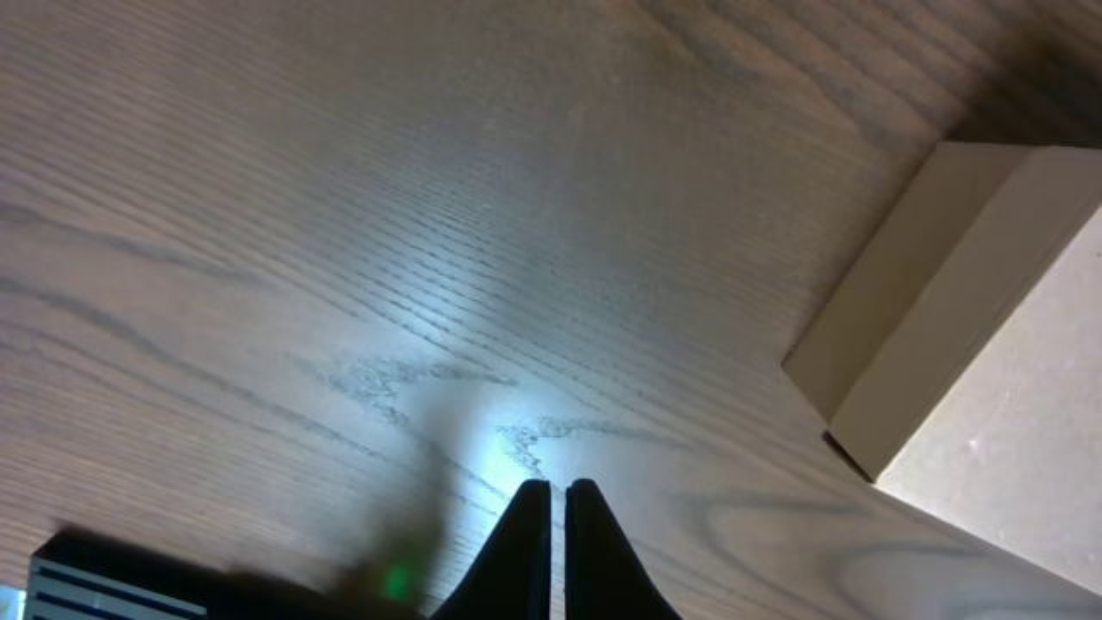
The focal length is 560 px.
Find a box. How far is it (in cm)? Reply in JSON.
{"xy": [942, 364], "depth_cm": 19.6}
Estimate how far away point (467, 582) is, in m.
0.06
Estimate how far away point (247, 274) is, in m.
0.29
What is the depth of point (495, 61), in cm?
25.4
